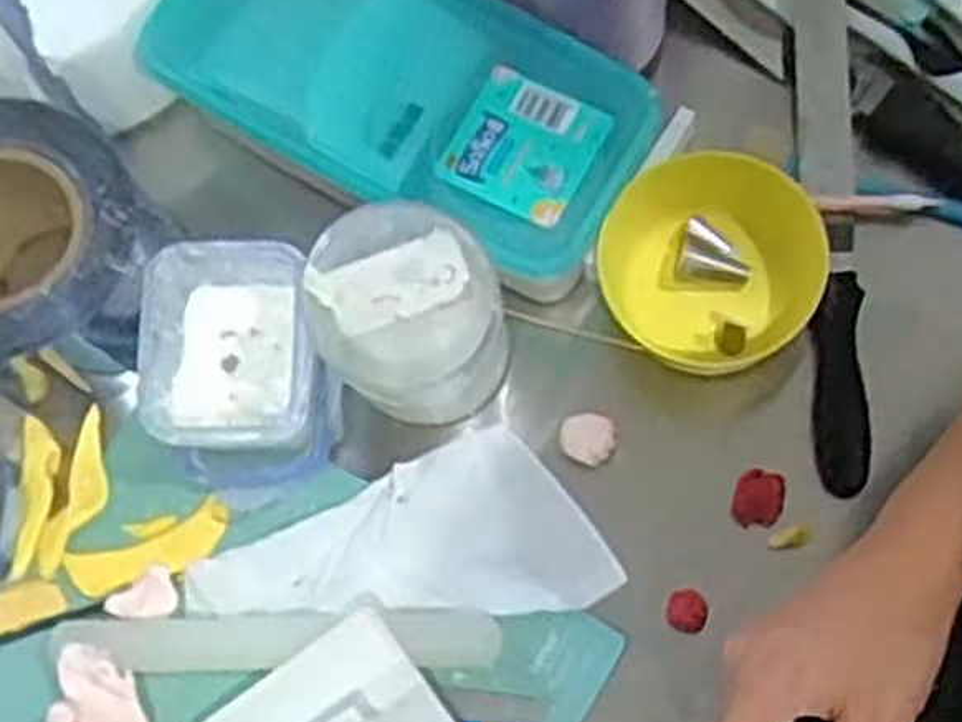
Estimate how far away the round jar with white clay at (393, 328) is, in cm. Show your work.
Endpoints: (405, 203), (406, 424)
Real span ≈ 11.1 cm
Span in pixels = sqrt((406 - 405)^2 + (424 - 203)^2) = 221 px
Focal length ≈ 1230 px
Depth = focal length * real span / span in pixels = 1230 * 11.1 / 221 = 61.8 cm
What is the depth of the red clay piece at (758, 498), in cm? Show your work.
Endpoints: (758, 468), (758, 528)
Real span ≈ 3.2 cm
Span in pixels = 528 - 468 = 60 px
Depth = focal length * real span / span in pixels = 1230 * 3.2 / 60 = 65.6 cm
